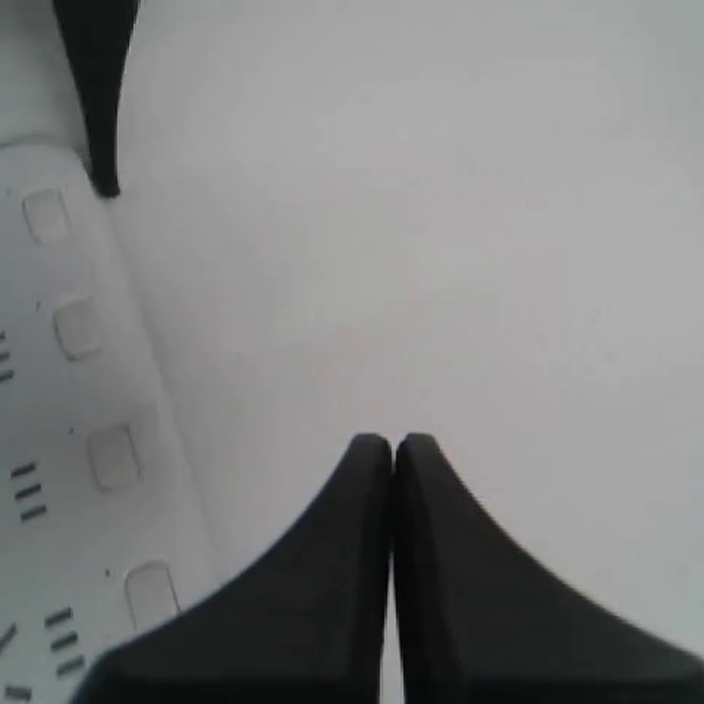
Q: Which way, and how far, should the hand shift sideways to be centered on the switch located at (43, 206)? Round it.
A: Left 0.11 meters.
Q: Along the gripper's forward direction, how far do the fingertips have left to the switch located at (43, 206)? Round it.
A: 0.14 meters.
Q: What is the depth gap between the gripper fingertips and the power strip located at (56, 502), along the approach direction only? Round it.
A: 0.08 meters.
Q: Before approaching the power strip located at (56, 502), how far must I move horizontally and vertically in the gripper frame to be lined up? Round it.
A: Left 0.10 meters / down 0.05 meters.
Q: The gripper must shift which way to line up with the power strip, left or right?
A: Left.
